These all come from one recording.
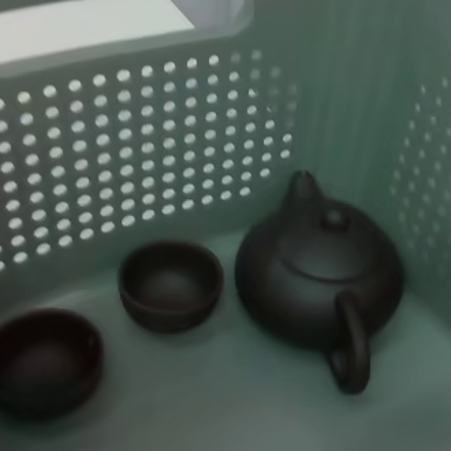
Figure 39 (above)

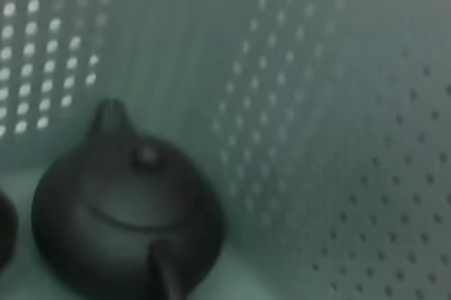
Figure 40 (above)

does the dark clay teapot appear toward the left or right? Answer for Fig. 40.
left

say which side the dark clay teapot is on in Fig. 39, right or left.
right

